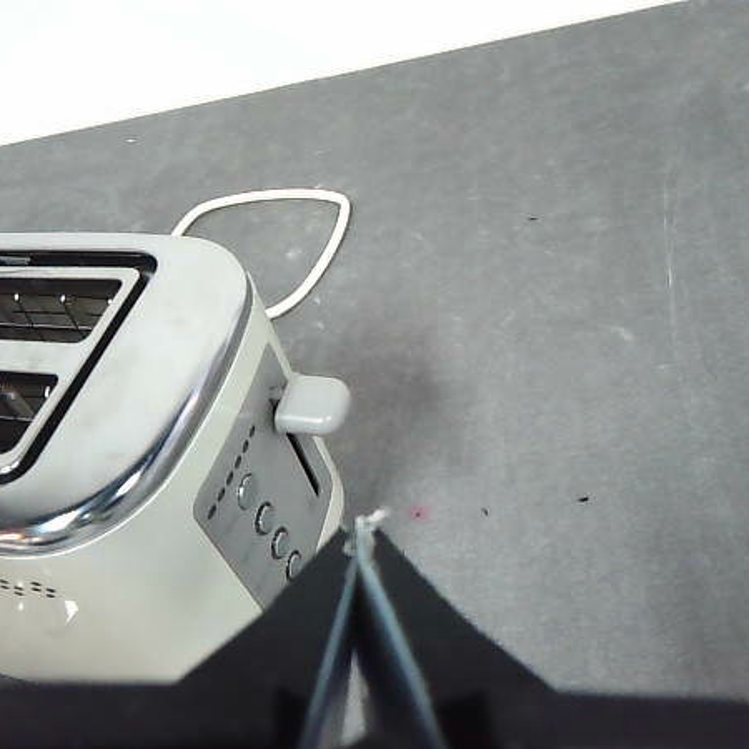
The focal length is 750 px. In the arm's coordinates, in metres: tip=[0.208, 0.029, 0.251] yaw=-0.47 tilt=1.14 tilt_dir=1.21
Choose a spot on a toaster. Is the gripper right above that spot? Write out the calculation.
Toaster: pixel (40, 433)
Going straight down, the gripper lands: below the picture
Gap right in the picture ≈ -0.129 m
Gap up in the picture ≈ 0.096 m
Picture right, in the arm's axes = (cos(yaw), sin(yaw)) = (cos(-0.47), sin(-0.47)) = (0.892, -0.453)
Picture up, in the arm's axes = (-sin(yaw), cos(yaw)) = (0.453, 0.892)
Move = gap right × picture right + gap up × picture up = -0.129 × (0.892, -0.453) + 0.096 × (0.453, 0.892) = (-0.072, 0.144) m
New position = tip + move = (0.208, 0.029) + (-0.072, 0.144) = (0.136, 0.173) m
Distance to move = √((-0.072)² + 0.144²) = 0.161 m
Lined up (within 0.02 m)? 0.161 ≥ 0.02, so no
